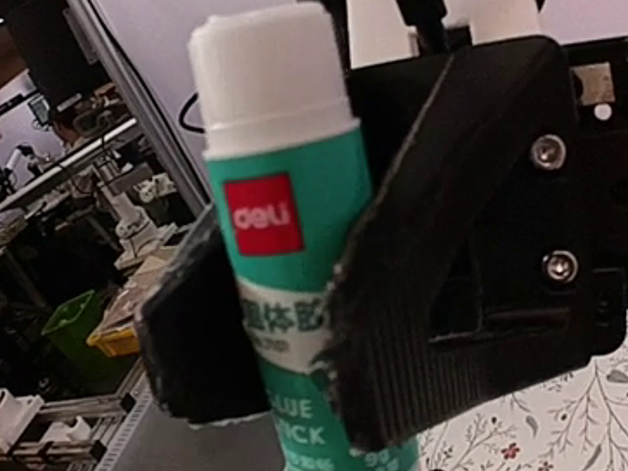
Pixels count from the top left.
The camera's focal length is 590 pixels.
Q1. Do you think the spot at pixel 30,430 or the spot at pixel 144,94 is closer to the camera?
A) the spot at pixel 30,430
B) the spot at pixel 144,94
A1. B

Q2. how far between the spot at pixel 42,217 and the spot at pixel 80,241
A) 14.6 centimeters
B) 22.4 centimeters
C) 34.5 centimeters
D) 53.0 centimeters
A2. C

Q3. Which one is closer to the lens, the spot at pixel 80,241 or the spot at pixel 471,200, in this image?
A) the spot at pixel 80,241
B) the spot at pixel 471,200
A3. B

Q4. Depth check: which is nearer the camera, the spot at pixel 42,217 or the spot at pixel 294,135?
A) the spot at pixel 294,135
B) the spot at pixel 42,217
A4. A

Q5. Please tell me the depth of the spot at pixel 422,210 as seen from the camera.
A) 3.5 centimeters
B) 6.6 centimeters
A5. B

Q6. Using depth, how far is the spot at pixel 144,94 from the spot at pixel 471,200?
A) 180.4 centimeters
B) 369.9 centimeters
C) 88.0 centimeters
D) 758.6 centimeters
A6. C

